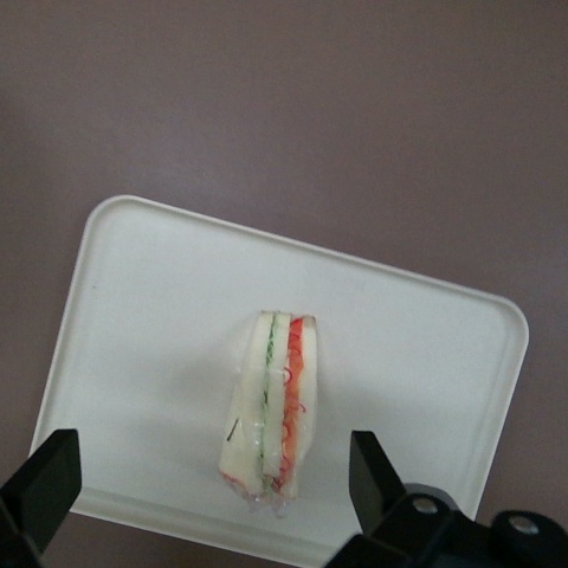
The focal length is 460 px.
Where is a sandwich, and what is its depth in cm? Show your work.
Location: (276, 404)
Edges: (255, 500), (292, 316)
Apparent size = √((292 - 255)² + (500 - 316)²) = 188 px
True size ≈ 14.6 cm
Depth = focal length · true size / apparent size = 460 · 14.6 / 188 = 35.7 cm
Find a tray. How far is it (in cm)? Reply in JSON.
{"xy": [156, 308], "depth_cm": 38.3}
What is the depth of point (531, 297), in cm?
39.5
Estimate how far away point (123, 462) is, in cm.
38.9
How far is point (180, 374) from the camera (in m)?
0.386
